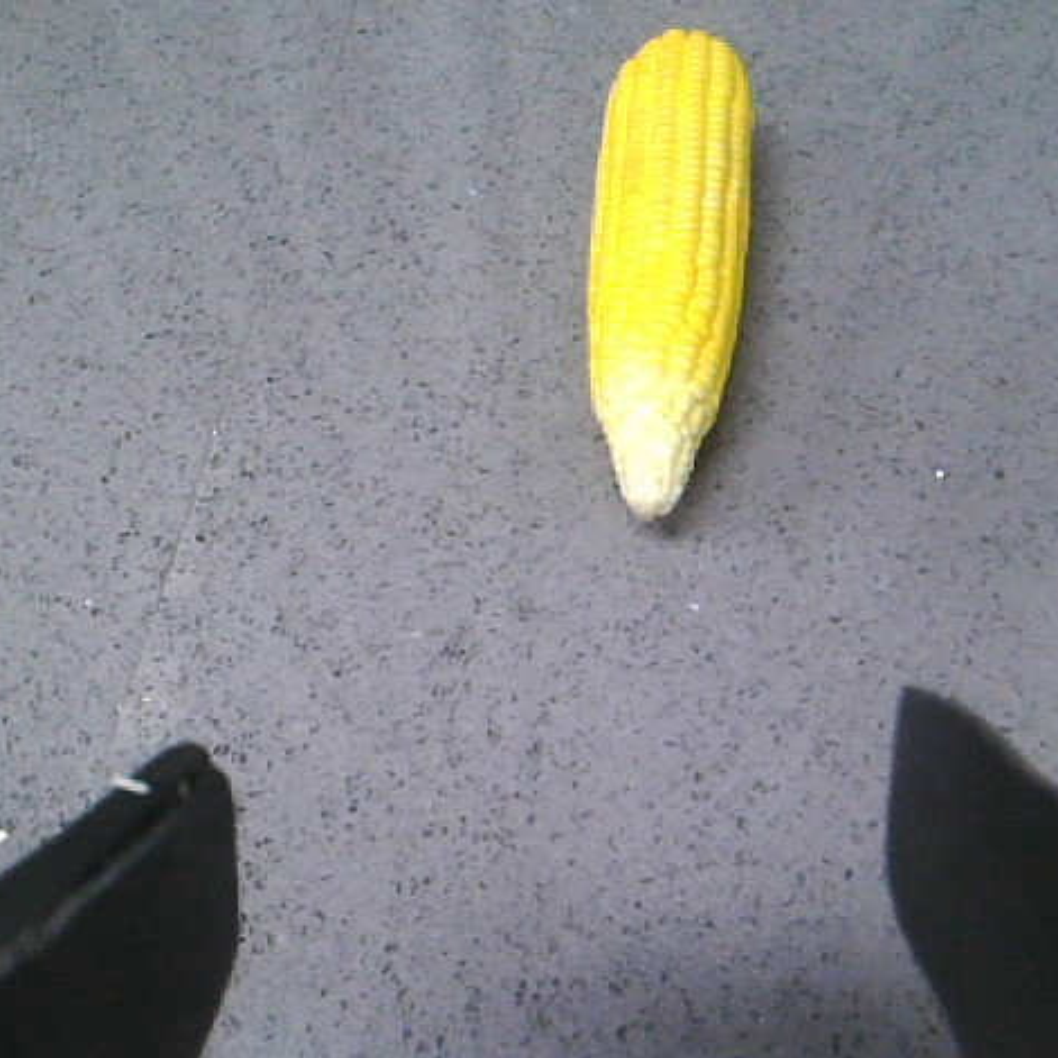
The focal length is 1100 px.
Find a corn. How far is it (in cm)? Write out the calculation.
Position in the image: (672, 185)
Opposite edges: (591, 269), (741, 279)
Size in pixels = √((741 − 591)² + (279 − 269)²) = 150 px
Physical size ≈ 4.5 cm
Depth = focal length × physical size ÷ size in pixels = 1100 × 4.5 ÷ 150 = 33.0 cm
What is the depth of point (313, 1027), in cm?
24.7
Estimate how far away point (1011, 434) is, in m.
0.34
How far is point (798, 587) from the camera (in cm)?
30.8
